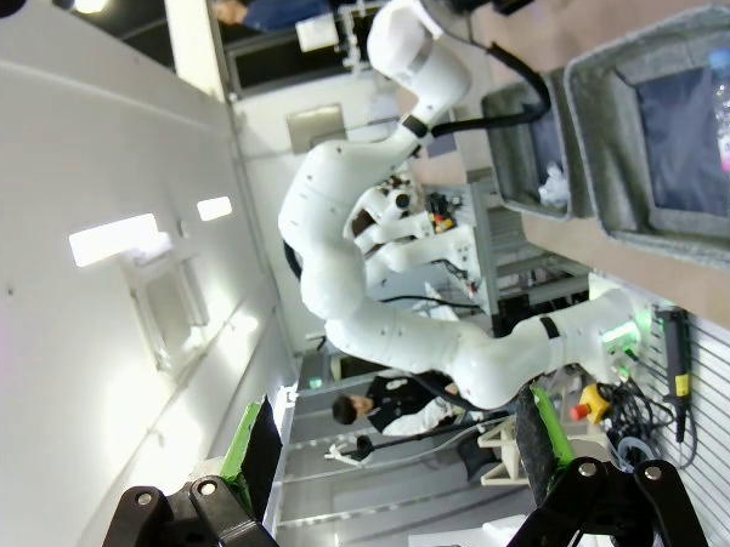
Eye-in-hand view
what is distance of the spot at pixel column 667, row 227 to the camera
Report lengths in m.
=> 0.44
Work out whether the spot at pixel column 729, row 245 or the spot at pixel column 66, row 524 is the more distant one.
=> spot at pixel column 66, row 524
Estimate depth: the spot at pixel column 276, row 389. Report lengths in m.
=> 5.11
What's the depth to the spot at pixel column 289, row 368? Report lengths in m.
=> 5.91
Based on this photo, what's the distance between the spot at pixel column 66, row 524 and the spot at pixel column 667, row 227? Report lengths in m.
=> 2.27
